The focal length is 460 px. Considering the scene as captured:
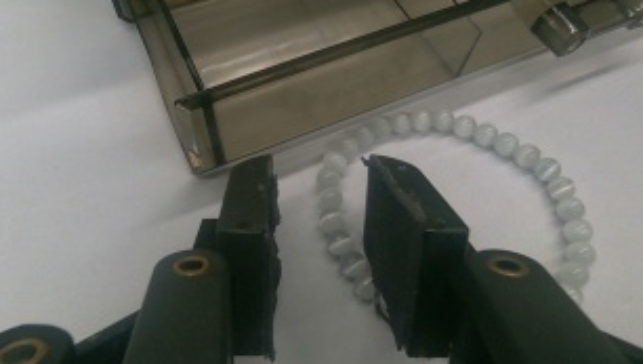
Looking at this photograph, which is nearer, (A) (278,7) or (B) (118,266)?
(B) (118,266)

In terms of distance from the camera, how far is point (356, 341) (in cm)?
9.9

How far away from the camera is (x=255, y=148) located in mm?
117

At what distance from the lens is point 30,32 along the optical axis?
0.453 ft

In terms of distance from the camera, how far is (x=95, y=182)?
11.3 cm

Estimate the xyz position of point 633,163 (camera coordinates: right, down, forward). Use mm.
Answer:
(82, -5, 128)

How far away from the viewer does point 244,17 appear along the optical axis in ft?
0.476

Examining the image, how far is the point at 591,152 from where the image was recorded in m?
0.129

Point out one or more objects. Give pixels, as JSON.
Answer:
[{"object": "clear handle", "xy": [597, 9]}]

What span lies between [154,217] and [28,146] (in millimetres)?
44

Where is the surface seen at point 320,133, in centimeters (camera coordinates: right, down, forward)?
(-0.1, -1.3, 12.5)

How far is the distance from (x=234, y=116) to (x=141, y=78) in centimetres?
4.9

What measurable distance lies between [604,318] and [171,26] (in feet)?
0.382

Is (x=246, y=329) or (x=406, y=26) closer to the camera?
(x=246, y=329)

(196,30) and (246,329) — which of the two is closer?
(246,329)

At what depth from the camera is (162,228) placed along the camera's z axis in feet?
0.355

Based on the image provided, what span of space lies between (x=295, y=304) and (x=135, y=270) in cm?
3.8

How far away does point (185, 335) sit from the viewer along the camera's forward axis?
53 mm
